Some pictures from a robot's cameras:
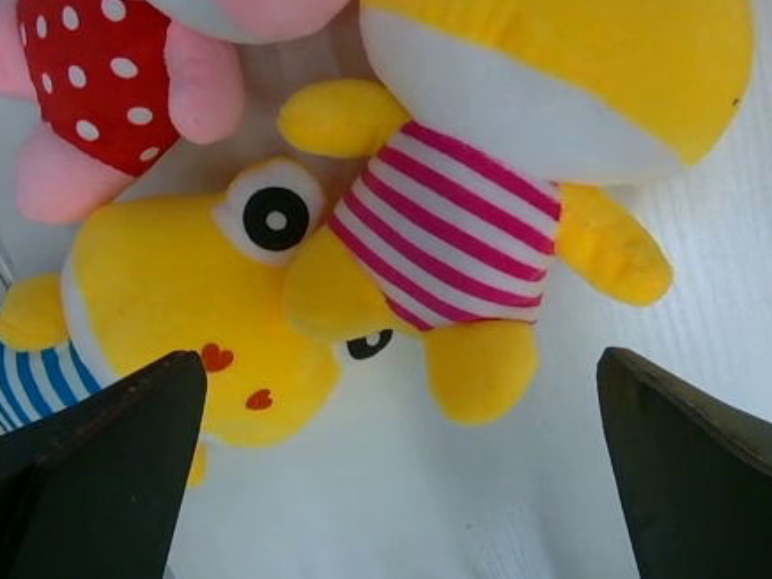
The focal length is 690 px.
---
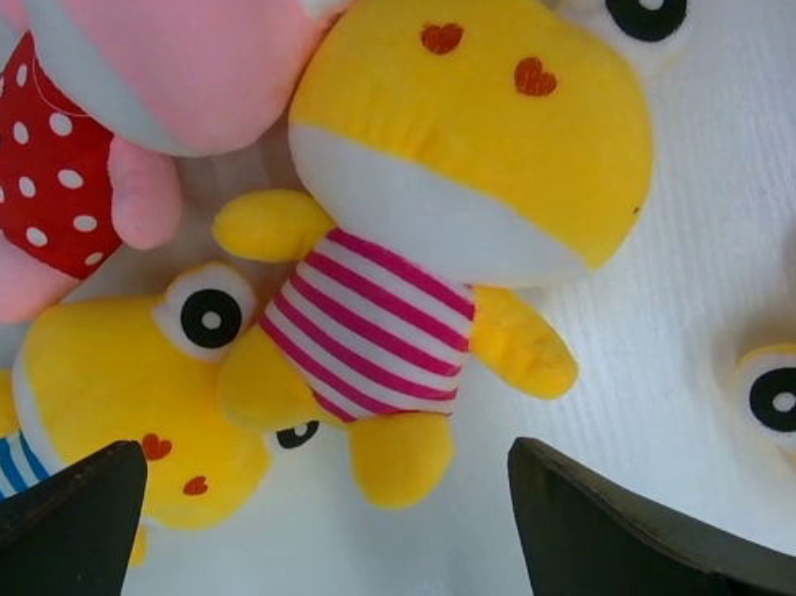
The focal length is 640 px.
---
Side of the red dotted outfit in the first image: left.
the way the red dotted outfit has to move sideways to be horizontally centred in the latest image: right.
